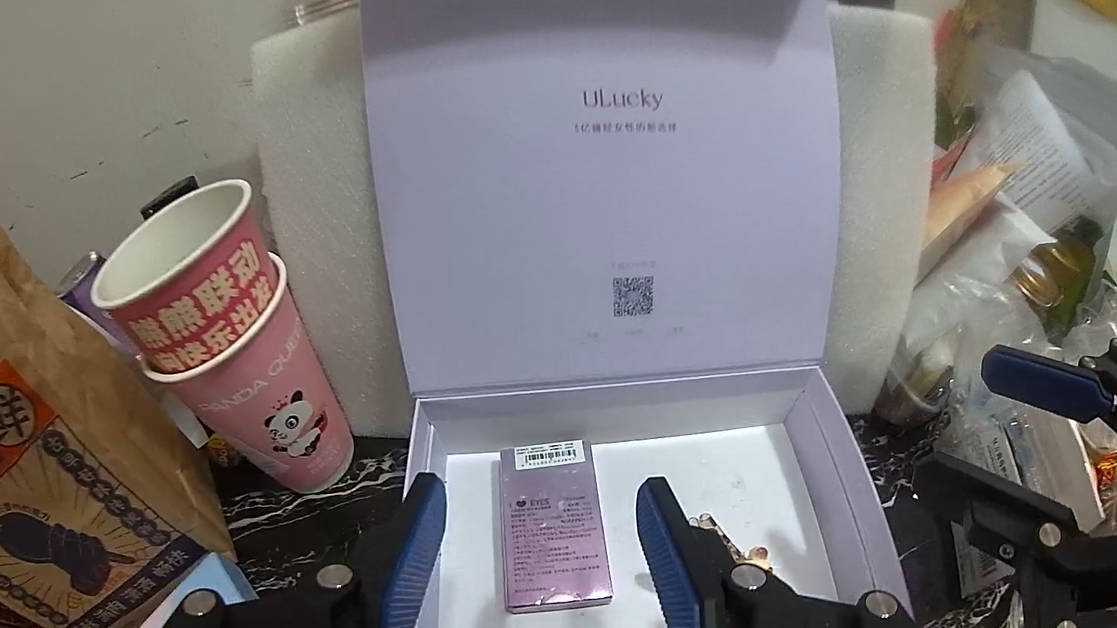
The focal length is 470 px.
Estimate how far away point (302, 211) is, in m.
0.202
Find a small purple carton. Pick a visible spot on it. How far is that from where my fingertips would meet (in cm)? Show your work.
Where the fingertips would meet: pixel (535, 486), depth ~ 13.1 cm
Small purple carton: pixel (548, 487), depth ~ 24.4 cm
Ahead = object depth - fingertip depth = 24.4 - 13.1 = 11.3 cm
Right of the fingertips ~ 0.7 cm
Down from the fingertips ~ 3.1 cm
Total distance = sqrt(ahead**2 + right**2 + down**2) = sqrt(11.3**2 + 0.7**2 + 3.1**2) = 11.7 cm
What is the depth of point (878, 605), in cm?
6.0
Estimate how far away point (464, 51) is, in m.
0.170
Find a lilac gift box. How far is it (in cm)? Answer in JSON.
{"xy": [600, 84], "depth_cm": 17.6}
